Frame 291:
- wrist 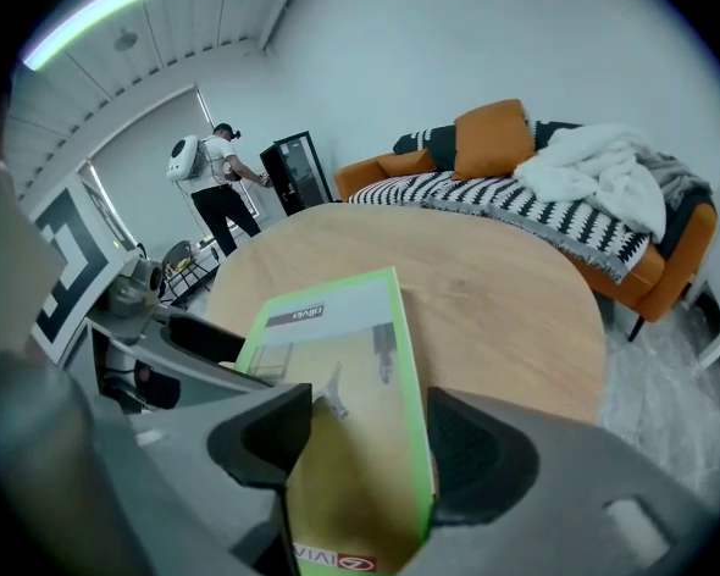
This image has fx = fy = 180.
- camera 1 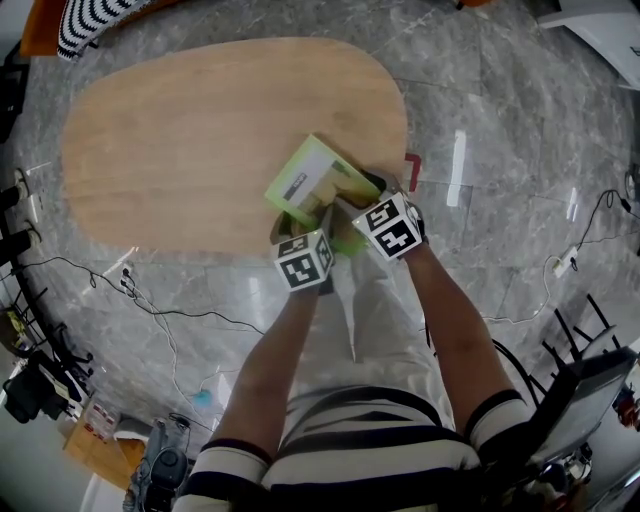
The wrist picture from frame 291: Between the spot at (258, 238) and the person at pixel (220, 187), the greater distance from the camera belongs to the person at pixel (220, 187).
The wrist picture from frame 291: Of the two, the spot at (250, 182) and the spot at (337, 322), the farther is the spot at (250, 182).
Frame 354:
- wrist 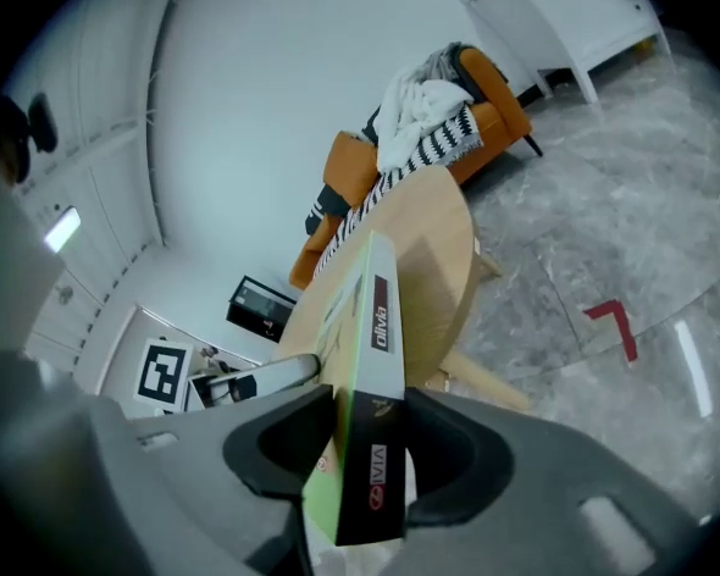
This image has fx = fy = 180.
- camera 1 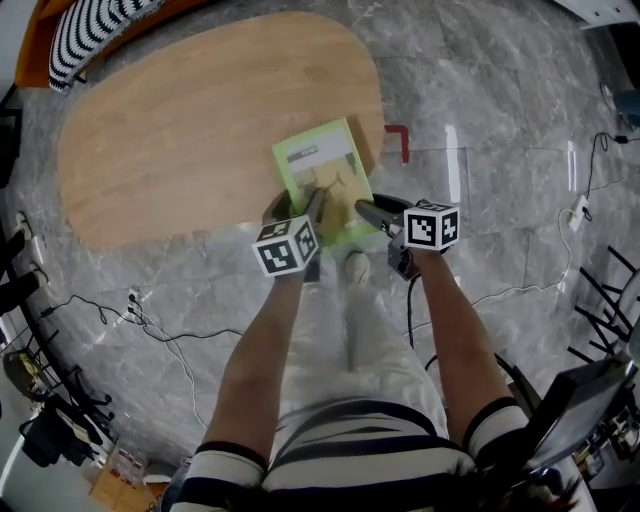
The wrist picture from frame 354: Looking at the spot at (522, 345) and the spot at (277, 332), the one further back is the spot at (277, 332).
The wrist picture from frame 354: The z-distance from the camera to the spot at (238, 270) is 258 cm.
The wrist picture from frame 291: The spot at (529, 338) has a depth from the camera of 11 cm.
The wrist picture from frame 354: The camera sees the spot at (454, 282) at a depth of 14 cm.
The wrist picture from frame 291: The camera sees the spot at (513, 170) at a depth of 54 cm.
